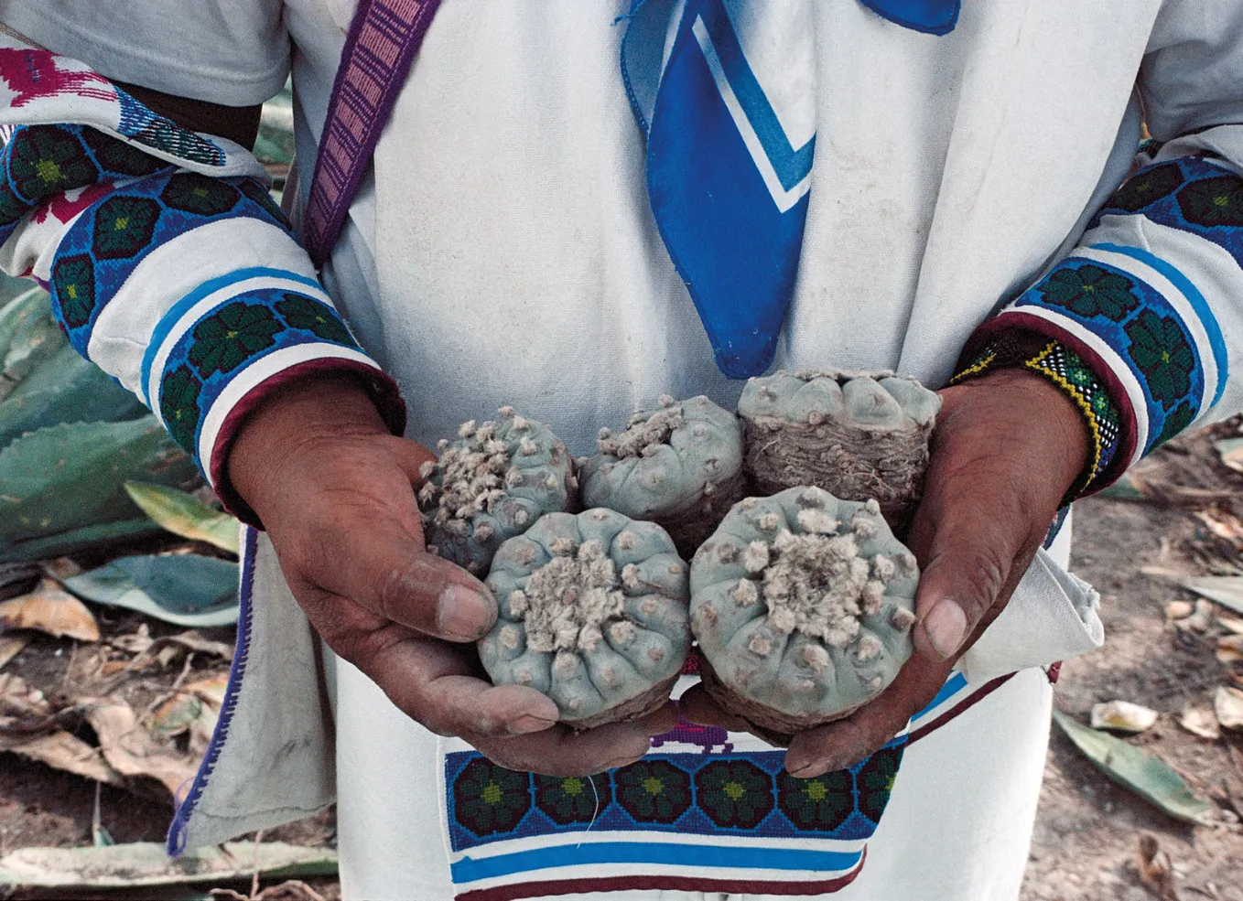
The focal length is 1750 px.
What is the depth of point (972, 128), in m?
0.713
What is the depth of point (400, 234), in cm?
75.6
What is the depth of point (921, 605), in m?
0.658
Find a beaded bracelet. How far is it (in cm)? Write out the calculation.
Location: (1064, 381)
Endpoints: (1000, 333), (1115, 454)
Span in pixels = √((1115 − 1000)² + (454 − 333)²) = 167 px
Real span ≈ 7.0 cm
Distance from the camera = focal length × real span / span in pixels = 1750 × 7.0 / 167 = 73.4 cm
